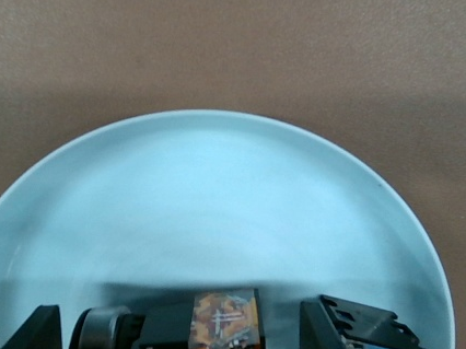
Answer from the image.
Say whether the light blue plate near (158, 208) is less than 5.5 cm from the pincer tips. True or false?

true

